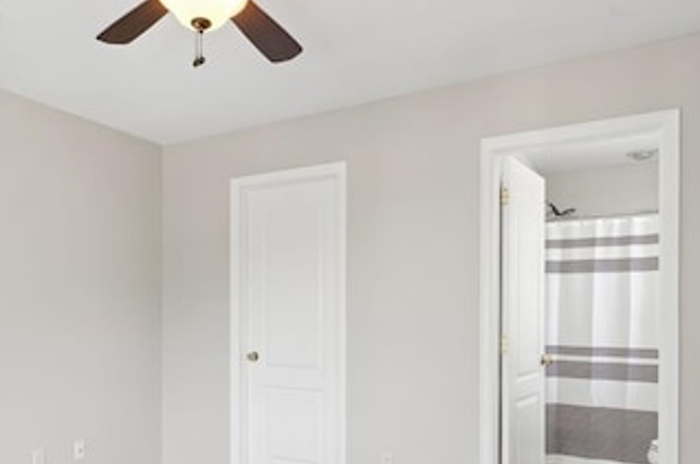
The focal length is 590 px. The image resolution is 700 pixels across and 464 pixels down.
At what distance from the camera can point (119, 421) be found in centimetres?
376

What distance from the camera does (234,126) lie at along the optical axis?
4.08 m

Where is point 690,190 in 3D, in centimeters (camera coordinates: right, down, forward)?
(150, -16, 302)

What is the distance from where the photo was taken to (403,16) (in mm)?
2732

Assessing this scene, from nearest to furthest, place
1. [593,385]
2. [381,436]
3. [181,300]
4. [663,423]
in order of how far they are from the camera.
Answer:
[663,423] → [381,436] → [181,300] → [593,385]

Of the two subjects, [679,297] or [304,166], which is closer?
[679,297]

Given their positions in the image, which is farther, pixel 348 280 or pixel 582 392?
pixel 582 392

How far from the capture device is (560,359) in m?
5.38

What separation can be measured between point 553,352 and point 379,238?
264 centimetres

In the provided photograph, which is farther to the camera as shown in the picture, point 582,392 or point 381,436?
point 582,392

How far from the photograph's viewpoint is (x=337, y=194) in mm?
3802

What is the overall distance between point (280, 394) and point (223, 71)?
207cm

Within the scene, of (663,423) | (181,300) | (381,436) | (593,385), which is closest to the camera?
(663,423)

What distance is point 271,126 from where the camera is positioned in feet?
13.3

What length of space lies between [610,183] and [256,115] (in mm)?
3102

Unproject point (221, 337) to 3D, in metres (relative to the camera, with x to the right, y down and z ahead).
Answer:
(-0.93, 0.76, 4.04)

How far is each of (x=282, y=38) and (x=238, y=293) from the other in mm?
2258

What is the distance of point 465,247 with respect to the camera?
339cm

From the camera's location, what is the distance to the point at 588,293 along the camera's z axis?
5.39 m

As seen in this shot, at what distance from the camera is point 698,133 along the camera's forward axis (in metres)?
3.05

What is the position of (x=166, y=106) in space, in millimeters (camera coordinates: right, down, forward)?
(-1149, -758, 3620)

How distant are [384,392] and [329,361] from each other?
44cm

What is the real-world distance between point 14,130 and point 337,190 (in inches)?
77.0
